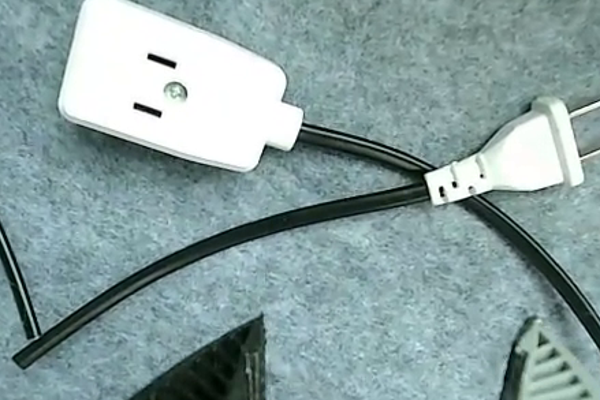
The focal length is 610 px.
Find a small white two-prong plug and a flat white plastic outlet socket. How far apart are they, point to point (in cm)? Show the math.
Small white two-prong plug: pixel (528, 154), depth ≈ 15.9 cm
Flat white plastic outlet socket: pixel (172, 85), depth ≈ 14.2 cm
Difference in the image plane ≈ 8.9 cm
Depth difference = 15.9 - 14.2 = 1.7 cm
Distance = √(difference in the image plane² + depth difference²) = √(8.9² + 1.7²) = 9.1 cm
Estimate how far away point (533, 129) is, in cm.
15.7
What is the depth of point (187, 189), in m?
0.173
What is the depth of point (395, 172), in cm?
17.1
